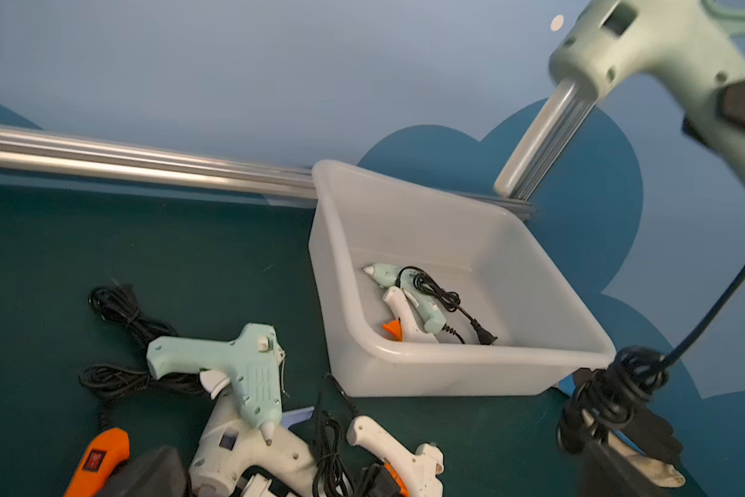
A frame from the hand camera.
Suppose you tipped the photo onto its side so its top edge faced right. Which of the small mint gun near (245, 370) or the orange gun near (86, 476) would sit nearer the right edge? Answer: The small mint gun.
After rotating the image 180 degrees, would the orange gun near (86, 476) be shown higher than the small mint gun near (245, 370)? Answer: Yes.
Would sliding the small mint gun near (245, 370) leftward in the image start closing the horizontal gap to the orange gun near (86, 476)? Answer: Yes.
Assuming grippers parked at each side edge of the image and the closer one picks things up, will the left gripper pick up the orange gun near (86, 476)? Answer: Yes.
